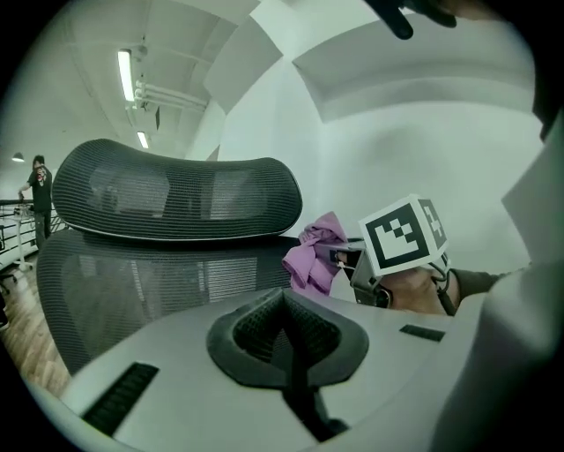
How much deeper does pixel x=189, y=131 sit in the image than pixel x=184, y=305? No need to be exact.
238 centimetres.
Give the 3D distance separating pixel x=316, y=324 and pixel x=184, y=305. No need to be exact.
20 centimetres.
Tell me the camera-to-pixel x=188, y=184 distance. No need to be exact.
17 centimetres.
